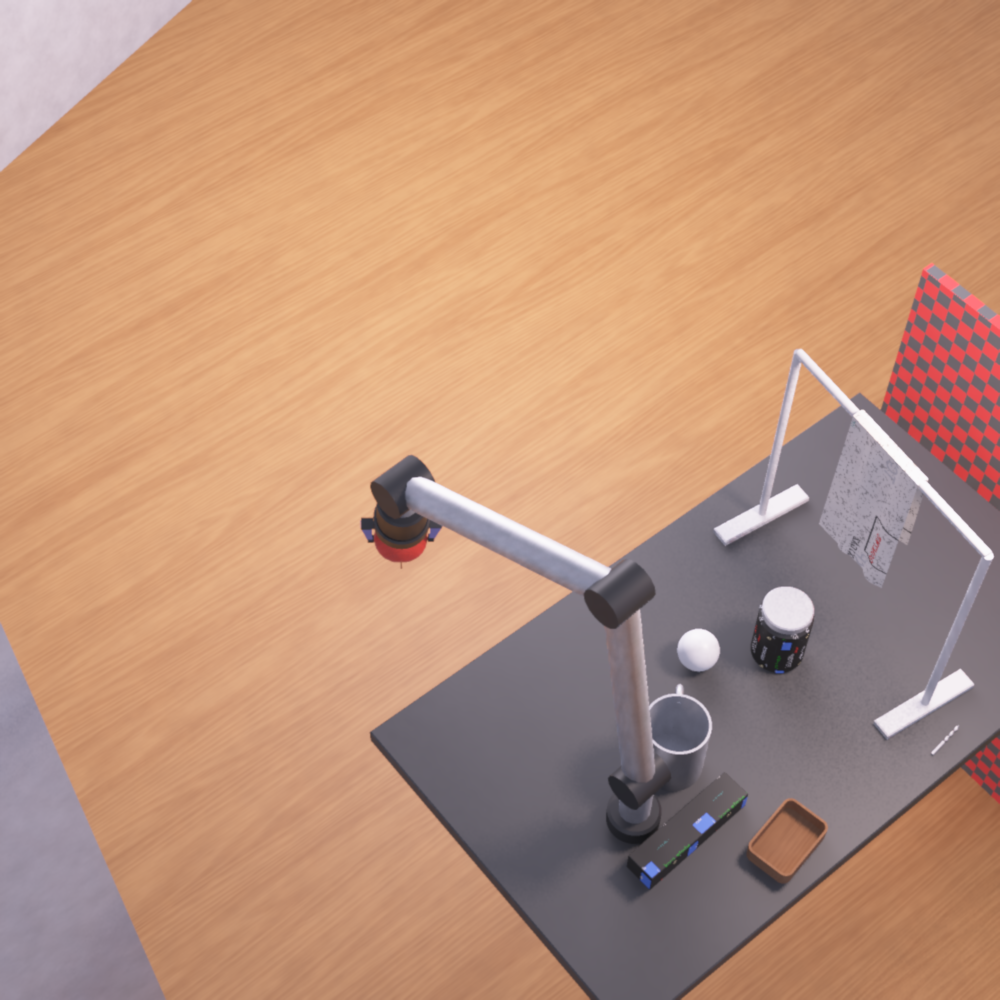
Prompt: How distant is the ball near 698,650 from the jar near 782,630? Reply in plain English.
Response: About 13 centimetres.

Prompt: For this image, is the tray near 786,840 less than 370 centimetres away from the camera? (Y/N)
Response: Y

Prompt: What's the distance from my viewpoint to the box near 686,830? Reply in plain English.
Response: Around 234 centimetres.

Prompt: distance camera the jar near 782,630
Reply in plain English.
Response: About 243 centimetres.

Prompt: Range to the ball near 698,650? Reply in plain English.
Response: Looks like 248 centimetres.

